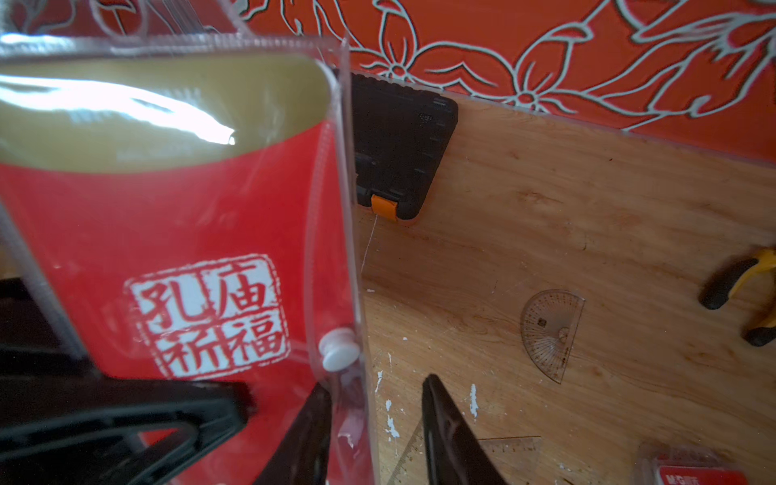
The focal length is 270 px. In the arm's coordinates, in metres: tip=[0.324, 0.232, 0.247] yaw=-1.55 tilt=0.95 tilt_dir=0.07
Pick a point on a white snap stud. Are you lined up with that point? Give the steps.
White snap stud: at (340, 348)
Spot straight below the gripper: (396, 391)
Offset right in the picture ≈ -0.012 m
Offset up in the picture ≈ 0.011 m
Picture right, in the arm's axes = (cos(yaw), sin(yaw)) = (cos(-1.55), sin(-1.55)) = (0.021, -1.000)
Picture up, in the arm's axes = (-sin(yaw), cos(yaw)) = (1.000, 0.021)
Move = offset right * picture right + offset up * picture up = -0.012 * (0.021, -1.000) + 0.011 * (1.000, 0.021) = (0.011, 0.012) m
Goal = tip + move = (0.324, 0.232) + (0.011, 0.012) = (0.335, 0.244) m
Length of the move = sqrt(0.011^2 + 0.012^2) = 0.016 m
Lined up (within 0.02 m)? 0.016 < 0.02, so yes
